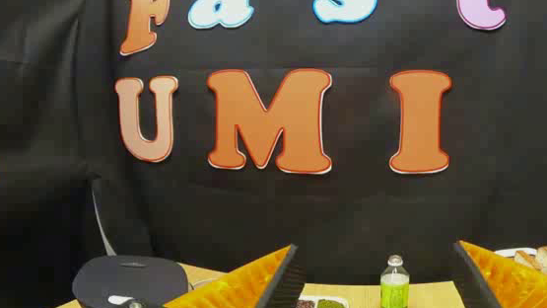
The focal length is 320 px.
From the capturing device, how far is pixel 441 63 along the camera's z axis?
0.706 metres

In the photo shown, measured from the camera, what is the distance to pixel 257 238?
36.71 inches

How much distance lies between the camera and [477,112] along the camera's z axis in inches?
27.29

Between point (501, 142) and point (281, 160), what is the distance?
608mm

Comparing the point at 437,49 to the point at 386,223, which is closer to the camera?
the point at 437,49

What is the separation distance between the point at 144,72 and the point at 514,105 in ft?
3.790

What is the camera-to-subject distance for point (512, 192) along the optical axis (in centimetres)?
68.6

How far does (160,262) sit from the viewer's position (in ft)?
2.027

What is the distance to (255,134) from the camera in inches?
34.26

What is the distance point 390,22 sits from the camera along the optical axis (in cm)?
73.0

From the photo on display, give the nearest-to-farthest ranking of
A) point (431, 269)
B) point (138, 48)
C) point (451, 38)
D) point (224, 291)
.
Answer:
point (224, 291)
point (451, 38)
point (431, 269)
point (138, 48)

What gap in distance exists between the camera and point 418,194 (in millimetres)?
772

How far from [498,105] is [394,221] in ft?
1.529

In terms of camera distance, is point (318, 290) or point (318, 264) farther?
point (318, 264)

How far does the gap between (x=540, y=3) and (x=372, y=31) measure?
0.560 m

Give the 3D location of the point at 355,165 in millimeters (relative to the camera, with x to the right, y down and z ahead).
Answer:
(214, 36, 811)

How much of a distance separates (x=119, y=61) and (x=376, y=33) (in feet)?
2.937

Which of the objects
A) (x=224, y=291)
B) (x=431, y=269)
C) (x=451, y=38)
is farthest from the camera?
(x=431, y=269)

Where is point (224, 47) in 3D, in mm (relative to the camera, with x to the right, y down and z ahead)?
(-160, -340, 877)

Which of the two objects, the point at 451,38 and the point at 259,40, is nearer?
the point at 451,38

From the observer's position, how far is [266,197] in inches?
35.40

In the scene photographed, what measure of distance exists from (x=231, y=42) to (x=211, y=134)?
1.000 ft

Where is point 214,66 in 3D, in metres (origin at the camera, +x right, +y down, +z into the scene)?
(-0.185, -0.279, 0.890)
